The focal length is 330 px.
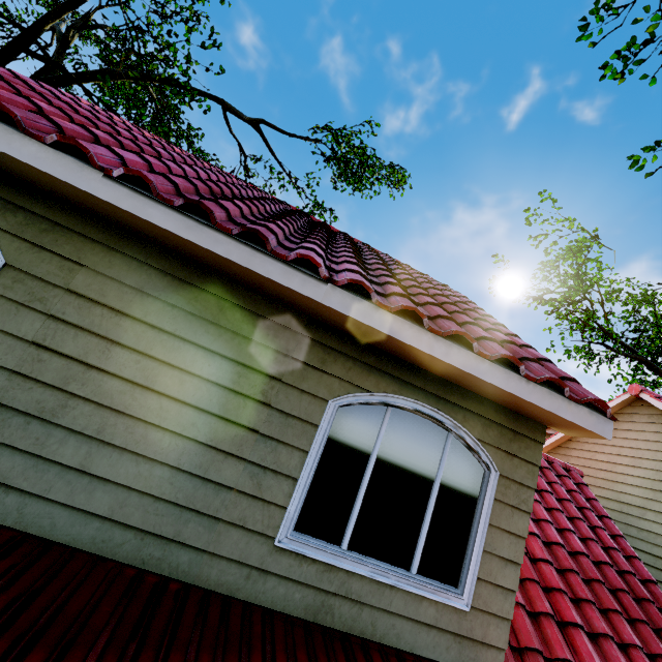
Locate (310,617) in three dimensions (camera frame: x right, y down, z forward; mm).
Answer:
(-171, 2423, 2805)

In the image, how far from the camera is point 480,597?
3205 millimetres

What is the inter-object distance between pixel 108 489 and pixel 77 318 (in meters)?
1.44

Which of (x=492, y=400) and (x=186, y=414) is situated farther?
(x=492, y=400)

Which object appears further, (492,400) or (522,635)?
(522,635)

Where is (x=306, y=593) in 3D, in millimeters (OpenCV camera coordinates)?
(-209, 2253, 2844)

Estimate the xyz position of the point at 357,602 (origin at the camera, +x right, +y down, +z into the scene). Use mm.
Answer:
(234, 2405, 2932)

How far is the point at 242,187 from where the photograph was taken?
545 centimetres

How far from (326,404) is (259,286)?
1.31 m

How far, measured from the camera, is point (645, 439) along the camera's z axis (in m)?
9.05

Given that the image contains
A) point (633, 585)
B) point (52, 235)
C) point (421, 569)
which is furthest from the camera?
point (633, 585)

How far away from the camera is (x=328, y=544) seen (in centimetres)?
299

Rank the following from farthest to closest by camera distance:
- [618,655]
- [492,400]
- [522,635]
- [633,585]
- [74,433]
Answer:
[633,585] > [618,655] > [522,635] > [492,400] > [74,433]

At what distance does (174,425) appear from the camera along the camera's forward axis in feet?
9.31

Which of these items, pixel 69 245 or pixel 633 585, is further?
pixel 633 585

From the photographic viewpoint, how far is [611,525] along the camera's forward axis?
709 centimetres

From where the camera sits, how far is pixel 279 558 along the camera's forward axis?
2.84 metres

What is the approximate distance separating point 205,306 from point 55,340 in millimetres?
1204

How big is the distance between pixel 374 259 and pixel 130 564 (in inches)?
186

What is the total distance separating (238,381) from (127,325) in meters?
1.07

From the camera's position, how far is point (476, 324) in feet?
13.3

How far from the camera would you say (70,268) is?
2889mm

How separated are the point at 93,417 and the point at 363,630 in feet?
9.63
